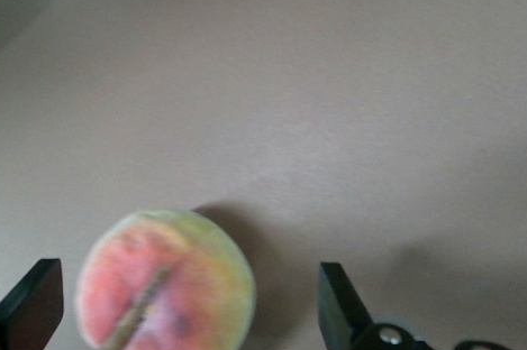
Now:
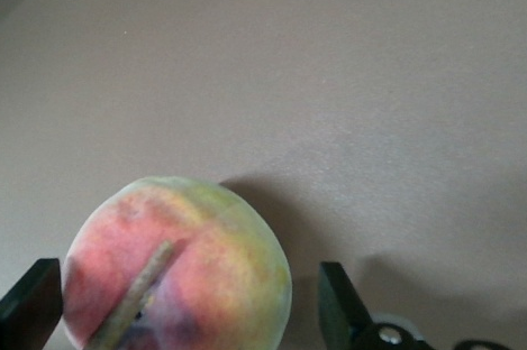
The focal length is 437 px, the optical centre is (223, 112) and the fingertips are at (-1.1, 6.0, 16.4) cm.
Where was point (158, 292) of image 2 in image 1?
[158, 302]
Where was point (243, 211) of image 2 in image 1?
[218, 236]
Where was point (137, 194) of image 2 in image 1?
[137, 228]
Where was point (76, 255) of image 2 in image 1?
[91, 275]
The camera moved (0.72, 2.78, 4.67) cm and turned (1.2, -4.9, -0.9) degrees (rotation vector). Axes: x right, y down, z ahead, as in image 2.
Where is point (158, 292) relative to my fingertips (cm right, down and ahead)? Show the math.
In image 1: (158, 302)
Lens distortion: small
With the camera's turn undone = (158, 302) rotated by (-1.2, 4.9, 0.9) degrees = (192, 310)
Parallax in x = 192 - 158 = 34 px
Pixels from centre = 192 - 223 = -31 px
Depth = (focal length * move right - pixels from centre * move ahead) / parallax = (437 * 0.72 - (-31) * 4.67) / 34 = (314.64 - (-144.77)) / 34 = 459.41 / 34 = 13.5 cm
Right of the camera = (x - centre x) * depth / focal length = (158 - 223) * 13.5 / 437 = -2.0 cm
Down from the camera = (y - centre y) * depth / focal length = (292 - 112) * 13.5 / 437 = 5.6 cm
Offset = (right, down, depth) - fingertips = (-2.0, 5.6, 13.5) - (-1.1, 6.0, 16.4) = (-0.9, -0.4, -2.9) cm
Would closing now pinch that exact spot? maybe
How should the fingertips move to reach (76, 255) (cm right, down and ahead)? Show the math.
In image 1: (91, 275)
Lens distortion: small
With the camera's turn undone = (91, 275) rotated by (-1.2, 4.9, 0.9) degrees = (127, 280)
Parallax in x = 127 - 76 = 51 px
Pixels from centre = 127 - 223 = -96 px
Depth = (focal length * move right - pixels from centre * move ahead) / parallax = (437 * 0.72 - (-96) * 4.67) / 51 = (314.64 - (-448.32)) / 51 = 762.96 / 51 = 15.0 cm
Right of the camera = (x - centre x) * depth / focal length = (76 - 223) * 15.0 / 437 = -5.0 cm
Down from the camera = (y - centre y) * depth / focal length = (255 - 112) * 15.0 / 437 = 4.9 cm
Offset = (right, down, depth) - fingertips = (-5.0, 4.9, 15.0) - (-1.1, 6.0, 16.4) = (-3.9, -1.1, -1.4) cm
Would closing now pinch that exact spot? maybe
